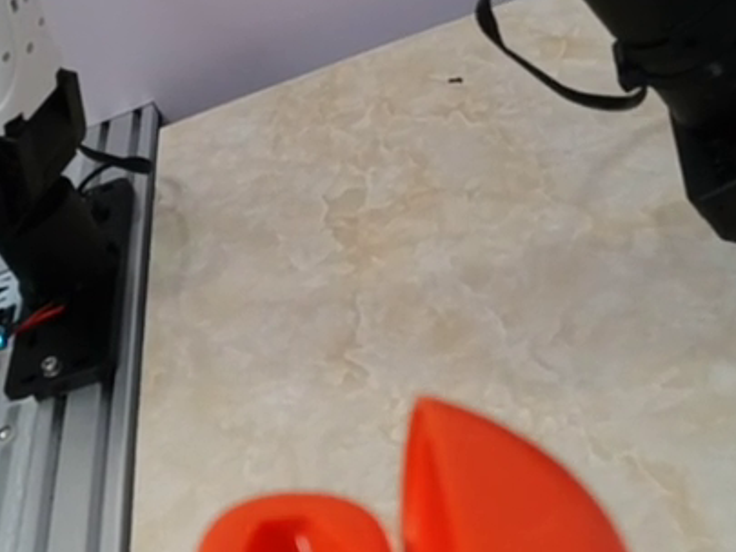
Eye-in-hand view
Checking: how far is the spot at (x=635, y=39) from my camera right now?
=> The spot at (x=635, y=39) sits about 0.334 metres away.
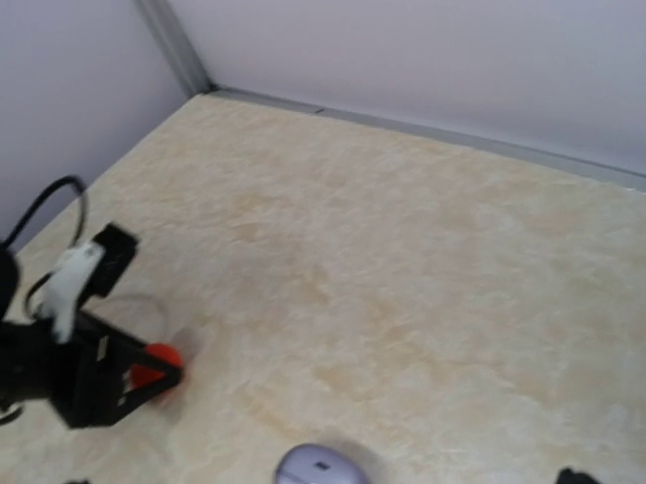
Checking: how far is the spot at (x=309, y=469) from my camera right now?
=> The spot at (x=309, y=469) sits about 0.309 metres away.
